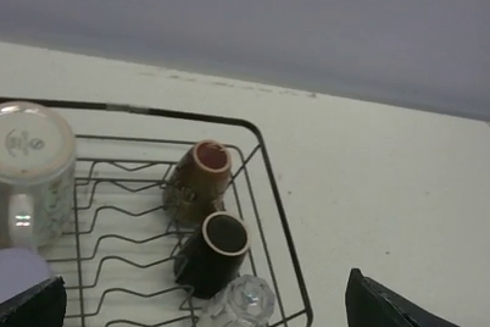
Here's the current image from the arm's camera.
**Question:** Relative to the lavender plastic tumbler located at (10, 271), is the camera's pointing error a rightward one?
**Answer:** Yes.

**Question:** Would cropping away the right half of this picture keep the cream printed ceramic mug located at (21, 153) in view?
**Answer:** Yes.

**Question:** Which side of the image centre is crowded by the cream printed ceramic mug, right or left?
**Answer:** Left.

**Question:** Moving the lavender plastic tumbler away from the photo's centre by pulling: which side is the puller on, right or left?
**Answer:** Left.

